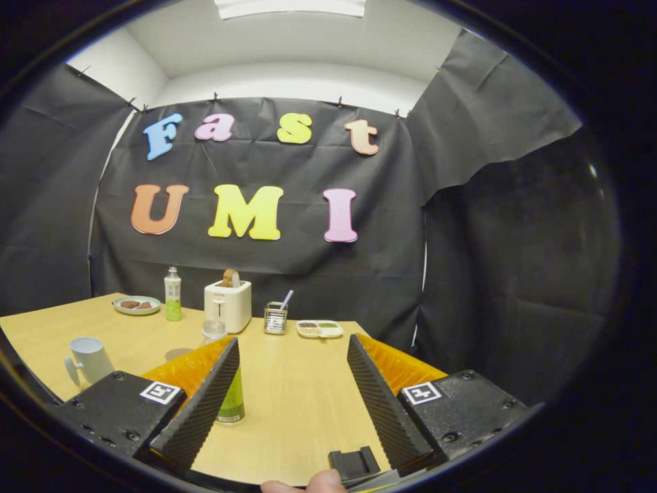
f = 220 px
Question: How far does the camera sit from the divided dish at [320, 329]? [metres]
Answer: Approximately 0.696 metres.

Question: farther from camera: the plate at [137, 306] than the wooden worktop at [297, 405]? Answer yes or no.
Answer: Yes.

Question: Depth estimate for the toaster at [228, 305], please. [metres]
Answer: Approximately 0.605 metres.

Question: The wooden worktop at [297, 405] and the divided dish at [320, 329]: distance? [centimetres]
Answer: Approximately 39.8 centimetres.

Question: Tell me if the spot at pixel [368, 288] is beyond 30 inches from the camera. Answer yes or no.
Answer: Yes.

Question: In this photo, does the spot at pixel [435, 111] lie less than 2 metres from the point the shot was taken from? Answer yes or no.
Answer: Yes.

